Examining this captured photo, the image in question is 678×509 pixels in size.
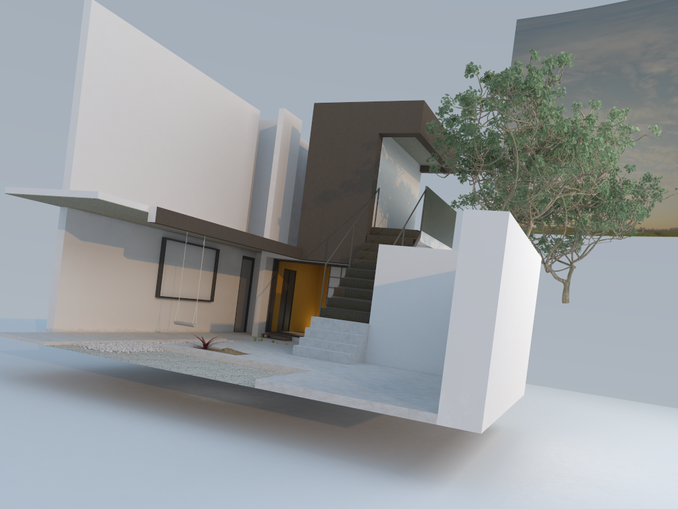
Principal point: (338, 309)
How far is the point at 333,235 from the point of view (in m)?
13.7

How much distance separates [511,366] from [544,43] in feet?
67.1

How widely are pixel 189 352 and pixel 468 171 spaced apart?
23.0 ft

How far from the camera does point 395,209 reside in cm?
1507

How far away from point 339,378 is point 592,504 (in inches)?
140

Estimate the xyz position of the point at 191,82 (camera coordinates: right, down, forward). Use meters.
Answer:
(-3.20, -4.91, 12.65)

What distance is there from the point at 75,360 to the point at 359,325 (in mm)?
5840

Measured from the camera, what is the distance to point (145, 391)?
31.3ft

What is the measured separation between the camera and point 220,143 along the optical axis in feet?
45.5

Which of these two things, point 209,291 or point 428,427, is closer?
point 428,427

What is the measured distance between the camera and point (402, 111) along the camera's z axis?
13156mm

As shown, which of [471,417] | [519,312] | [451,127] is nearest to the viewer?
[471,417]

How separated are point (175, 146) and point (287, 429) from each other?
23.9 feet

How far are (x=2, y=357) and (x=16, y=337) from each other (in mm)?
2523

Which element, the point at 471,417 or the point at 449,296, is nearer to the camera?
the point at 471,417

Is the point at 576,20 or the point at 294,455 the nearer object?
the point at 294,455

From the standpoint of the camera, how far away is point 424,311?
34.8ft

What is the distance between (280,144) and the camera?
1475 centimetres

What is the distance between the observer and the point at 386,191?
1429 cm

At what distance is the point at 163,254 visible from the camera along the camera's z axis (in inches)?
487

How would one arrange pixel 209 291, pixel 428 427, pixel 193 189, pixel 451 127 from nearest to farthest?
pixel 428 427 → pixel 451 127 → pixel 193 189 → pixel 209 291

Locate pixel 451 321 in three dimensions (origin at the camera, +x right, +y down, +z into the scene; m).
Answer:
(1.22, 0.12, 6.35)

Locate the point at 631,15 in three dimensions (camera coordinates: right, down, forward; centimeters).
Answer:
(1092, -1098, 2185)
